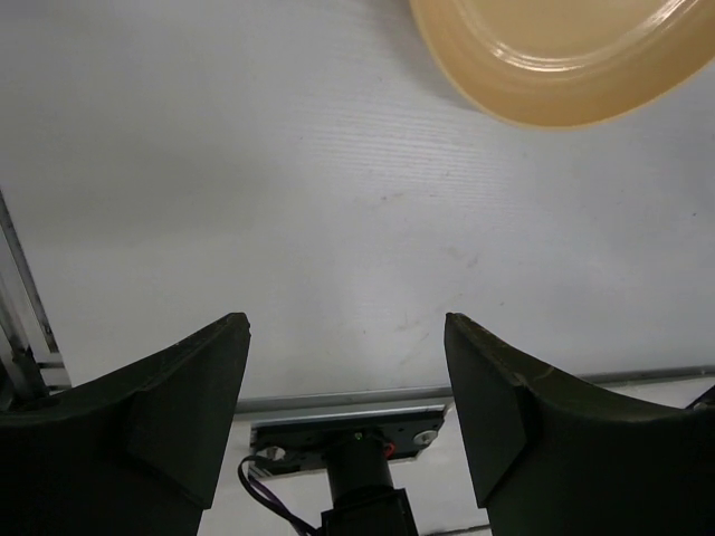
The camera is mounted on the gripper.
the yellow-orange plate @ <556, 64> lateral offset from jaws (inches): 4.2 to the right
